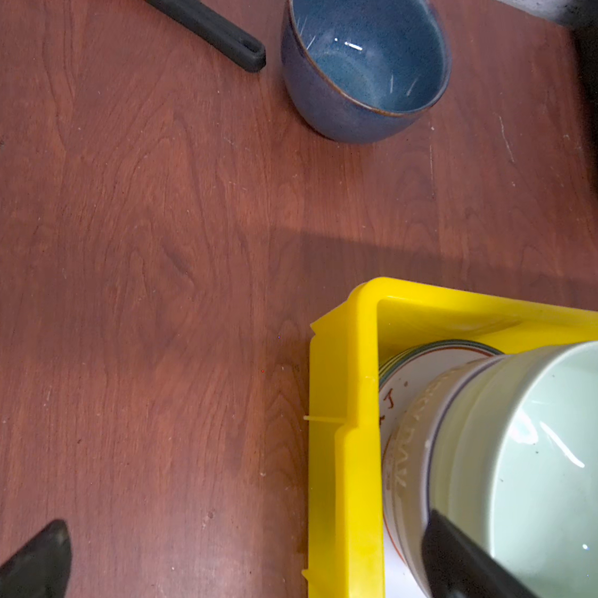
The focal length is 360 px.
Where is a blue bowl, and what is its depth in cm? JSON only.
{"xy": [366, 55], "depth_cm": 34.3}
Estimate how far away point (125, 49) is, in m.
0.30
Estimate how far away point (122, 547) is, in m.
0.23
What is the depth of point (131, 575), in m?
0.23
